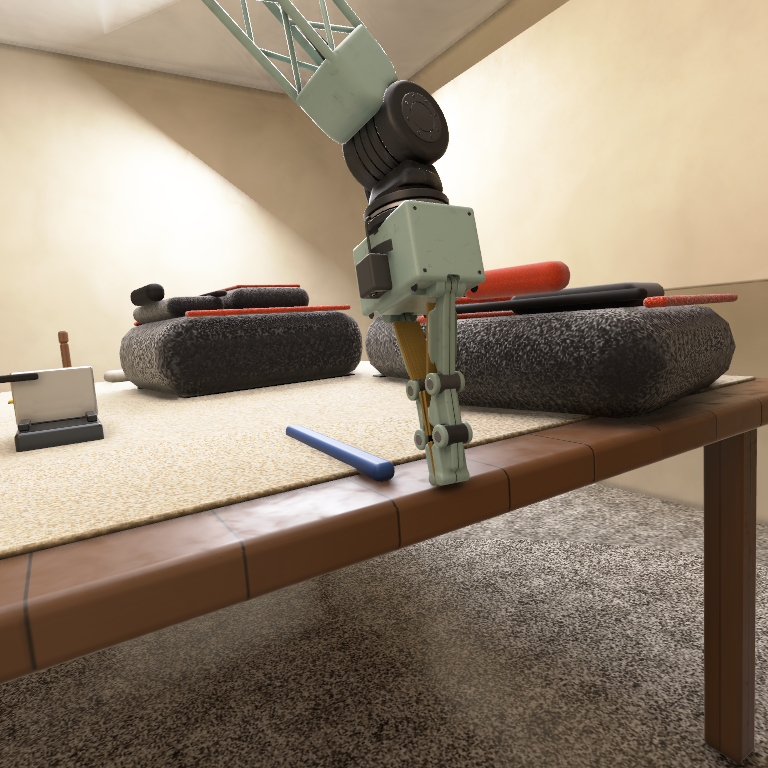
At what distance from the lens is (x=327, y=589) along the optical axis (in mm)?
1829

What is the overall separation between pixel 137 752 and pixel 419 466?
3.592ft

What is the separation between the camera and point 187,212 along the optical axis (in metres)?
3.47

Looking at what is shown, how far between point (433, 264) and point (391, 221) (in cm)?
6.3

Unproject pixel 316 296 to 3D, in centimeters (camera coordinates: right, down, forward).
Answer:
(-51.3, -66.5, 399.1)

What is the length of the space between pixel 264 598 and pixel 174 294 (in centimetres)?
233.3

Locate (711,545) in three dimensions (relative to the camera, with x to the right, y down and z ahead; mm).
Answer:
(632, 312, 1012)

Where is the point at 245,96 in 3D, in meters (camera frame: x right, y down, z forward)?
(-0.957, -1.986, 3.626)

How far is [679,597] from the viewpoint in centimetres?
162.3

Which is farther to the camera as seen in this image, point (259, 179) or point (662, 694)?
point (259, 179)

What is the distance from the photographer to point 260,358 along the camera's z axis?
1442mm

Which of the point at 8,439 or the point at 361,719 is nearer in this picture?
the point at 8,439

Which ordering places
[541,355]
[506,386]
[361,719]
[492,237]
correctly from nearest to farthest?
[541,355]
[506,386]
[361,719]
[492,237]

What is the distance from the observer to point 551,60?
6.994 ft

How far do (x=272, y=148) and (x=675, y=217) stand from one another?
2.88m

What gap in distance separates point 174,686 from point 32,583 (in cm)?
124.6

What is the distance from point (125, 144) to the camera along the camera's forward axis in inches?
128.19

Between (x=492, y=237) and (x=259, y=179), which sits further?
(x=259, y=179)

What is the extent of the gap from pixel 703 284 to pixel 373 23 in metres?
2.39

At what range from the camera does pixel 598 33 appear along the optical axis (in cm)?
194.7

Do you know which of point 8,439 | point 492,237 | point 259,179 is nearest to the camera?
point 8,439

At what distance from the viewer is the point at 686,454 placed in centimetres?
232.9

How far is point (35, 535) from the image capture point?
43.3 cm
